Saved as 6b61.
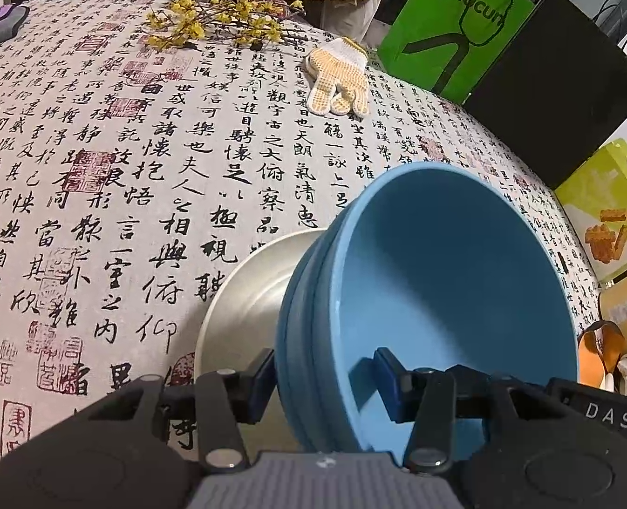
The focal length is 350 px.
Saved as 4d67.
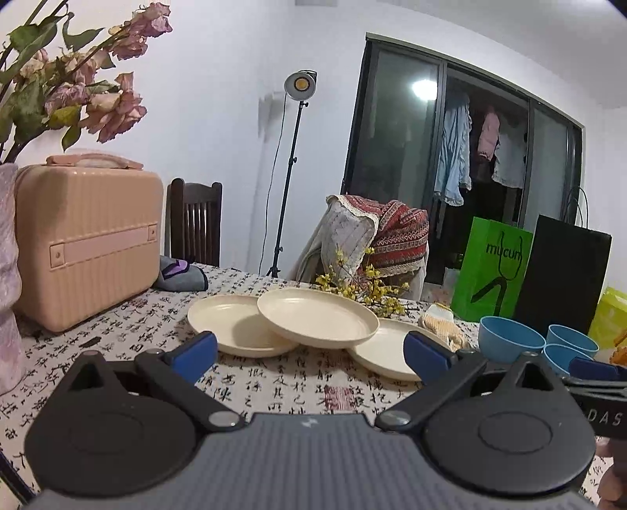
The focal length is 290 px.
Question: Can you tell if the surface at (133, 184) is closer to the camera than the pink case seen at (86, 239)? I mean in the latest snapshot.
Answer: no

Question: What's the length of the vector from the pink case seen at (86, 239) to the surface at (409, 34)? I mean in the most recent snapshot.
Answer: 253.7 centimeters

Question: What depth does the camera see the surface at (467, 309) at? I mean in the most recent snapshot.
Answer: 69.3 centimeters

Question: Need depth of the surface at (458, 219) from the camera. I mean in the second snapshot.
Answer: 336.3 centimeters

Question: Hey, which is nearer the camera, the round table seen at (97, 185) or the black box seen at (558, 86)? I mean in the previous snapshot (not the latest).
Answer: the round table

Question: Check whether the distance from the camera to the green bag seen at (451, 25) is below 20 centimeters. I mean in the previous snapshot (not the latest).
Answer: no

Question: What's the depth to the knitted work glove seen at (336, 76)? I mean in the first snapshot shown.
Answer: 42.6 centimeters

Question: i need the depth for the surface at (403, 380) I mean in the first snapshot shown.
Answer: 10.8 centimeters

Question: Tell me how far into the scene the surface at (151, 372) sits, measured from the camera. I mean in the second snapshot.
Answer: 7.7 centimeters

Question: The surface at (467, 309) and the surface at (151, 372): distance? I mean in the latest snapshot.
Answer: 77.7 centimeters

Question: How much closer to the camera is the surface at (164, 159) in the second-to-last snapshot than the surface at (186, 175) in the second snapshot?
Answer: 68.8 centimeters

